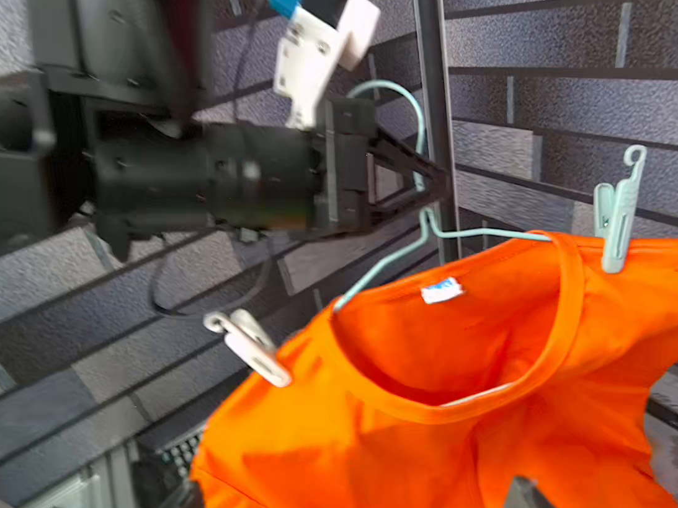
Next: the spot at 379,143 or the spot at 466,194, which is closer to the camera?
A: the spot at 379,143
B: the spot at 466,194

A

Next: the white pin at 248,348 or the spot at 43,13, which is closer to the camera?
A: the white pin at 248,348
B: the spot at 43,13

B

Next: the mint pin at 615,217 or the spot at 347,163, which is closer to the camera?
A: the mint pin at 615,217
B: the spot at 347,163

B

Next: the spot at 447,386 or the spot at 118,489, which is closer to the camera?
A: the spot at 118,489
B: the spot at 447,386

B

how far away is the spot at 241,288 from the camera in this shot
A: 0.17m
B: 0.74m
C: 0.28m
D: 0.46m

B

